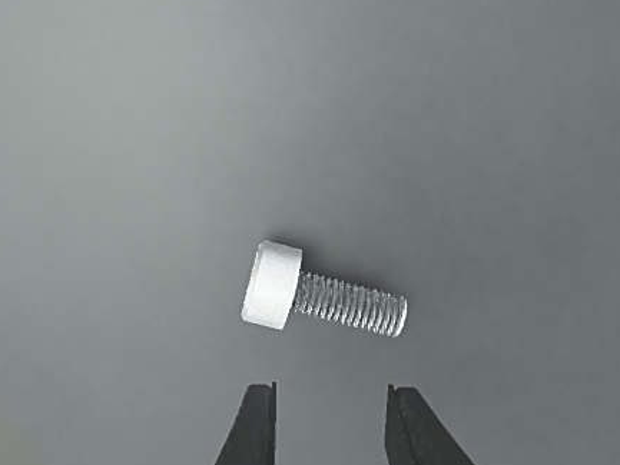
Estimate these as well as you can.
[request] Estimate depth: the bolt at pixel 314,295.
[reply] Approximately 16.6 cm.
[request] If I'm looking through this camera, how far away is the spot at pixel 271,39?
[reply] Approximately 16.2 cm.
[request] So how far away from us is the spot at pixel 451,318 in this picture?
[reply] Approximately 18.5 cm.
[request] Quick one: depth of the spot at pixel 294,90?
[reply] Approximately 16.6 cm.
